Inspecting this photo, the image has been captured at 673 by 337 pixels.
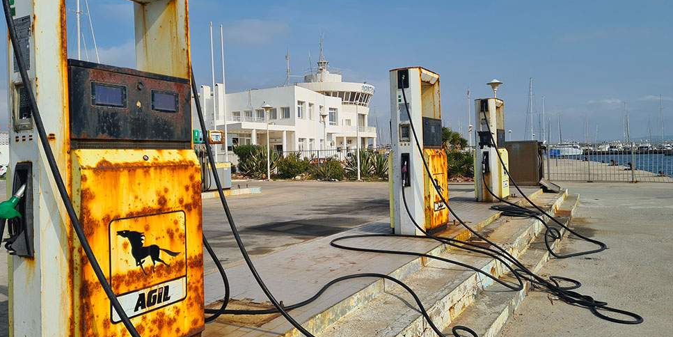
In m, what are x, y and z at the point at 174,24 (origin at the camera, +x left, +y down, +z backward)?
(1.04, -0.92, -3.12)

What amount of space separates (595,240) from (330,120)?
45628mm

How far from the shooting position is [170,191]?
9.30 feet

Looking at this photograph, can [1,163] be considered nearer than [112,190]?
No

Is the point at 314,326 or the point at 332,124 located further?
the point at 332,124

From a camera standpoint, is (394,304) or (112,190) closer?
(112,190)

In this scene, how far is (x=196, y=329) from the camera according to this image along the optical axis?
300cm

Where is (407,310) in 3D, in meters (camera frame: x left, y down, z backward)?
(-0.59, 1.18, -4.07)

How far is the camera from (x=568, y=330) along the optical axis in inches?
182

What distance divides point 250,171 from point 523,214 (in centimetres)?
2227

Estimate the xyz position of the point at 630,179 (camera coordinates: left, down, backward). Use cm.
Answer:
(-1329, 52, -2220)

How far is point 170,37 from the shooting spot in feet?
10.3

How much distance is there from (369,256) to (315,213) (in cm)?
593

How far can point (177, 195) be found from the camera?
9.45 ft

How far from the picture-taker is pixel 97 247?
8.08 ft

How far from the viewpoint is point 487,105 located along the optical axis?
11.2 meters

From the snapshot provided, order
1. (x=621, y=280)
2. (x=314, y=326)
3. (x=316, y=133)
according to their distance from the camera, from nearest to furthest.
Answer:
(x=314, y=326), (x=621, y=280), (x=316, y=133)

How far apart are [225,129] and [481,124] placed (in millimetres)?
25053

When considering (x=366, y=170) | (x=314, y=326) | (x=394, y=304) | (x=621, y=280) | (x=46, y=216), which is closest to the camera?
(x=46, y=216)

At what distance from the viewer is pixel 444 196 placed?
24.5 feet

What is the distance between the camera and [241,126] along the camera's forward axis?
39519mm

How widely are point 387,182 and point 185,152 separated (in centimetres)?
2040

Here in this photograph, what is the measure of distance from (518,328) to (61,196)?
4175mm
